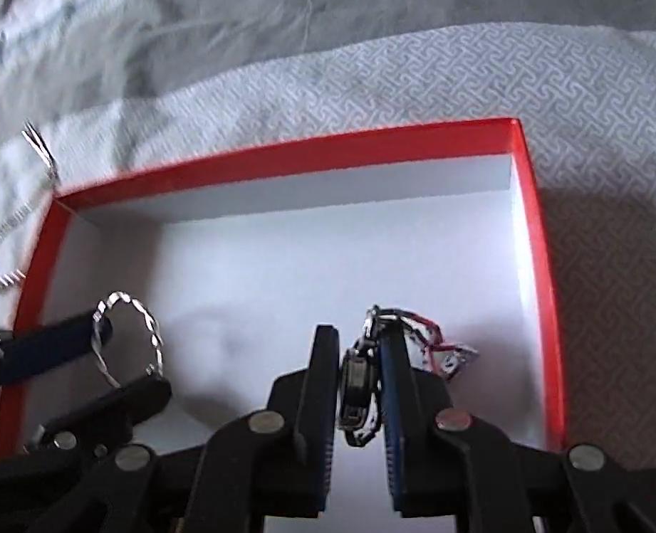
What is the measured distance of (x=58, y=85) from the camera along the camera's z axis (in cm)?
30.0

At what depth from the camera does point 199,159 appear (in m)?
0.148

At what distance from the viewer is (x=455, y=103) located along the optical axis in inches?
6.28

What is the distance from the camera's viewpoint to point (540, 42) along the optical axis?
15.5cm

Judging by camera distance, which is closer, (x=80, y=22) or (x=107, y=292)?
(x=107, y=292)

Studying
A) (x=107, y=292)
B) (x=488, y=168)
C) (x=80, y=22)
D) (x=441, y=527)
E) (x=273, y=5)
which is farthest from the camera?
(x=80, y=22)

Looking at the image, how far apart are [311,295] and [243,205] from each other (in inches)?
1.83

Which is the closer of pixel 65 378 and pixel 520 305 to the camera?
pixel 520 305

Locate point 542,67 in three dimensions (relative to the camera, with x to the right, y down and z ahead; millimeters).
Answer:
(88, -81, 150)

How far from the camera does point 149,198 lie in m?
0.173

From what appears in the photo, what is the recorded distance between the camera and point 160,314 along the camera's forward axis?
174 millimetres

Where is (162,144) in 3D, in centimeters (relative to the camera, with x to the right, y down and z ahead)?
(-8.9, -6.3, 21.4)

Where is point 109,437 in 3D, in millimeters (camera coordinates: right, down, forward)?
(-73, 58, 124)

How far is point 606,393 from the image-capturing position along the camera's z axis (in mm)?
108

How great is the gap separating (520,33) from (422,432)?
0.564ft

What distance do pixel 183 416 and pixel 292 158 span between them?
10.4cm

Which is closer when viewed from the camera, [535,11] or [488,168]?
[488,168]

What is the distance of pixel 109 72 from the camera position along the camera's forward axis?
26.9 centimetres

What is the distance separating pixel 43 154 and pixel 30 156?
0.022m

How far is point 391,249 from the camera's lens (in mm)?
150

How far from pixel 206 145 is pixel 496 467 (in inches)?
7.36

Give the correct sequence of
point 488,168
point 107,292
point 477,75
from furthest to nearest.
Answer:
point 107,292, point 477,75, point 488,168

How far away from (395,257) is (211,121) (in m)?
0.123
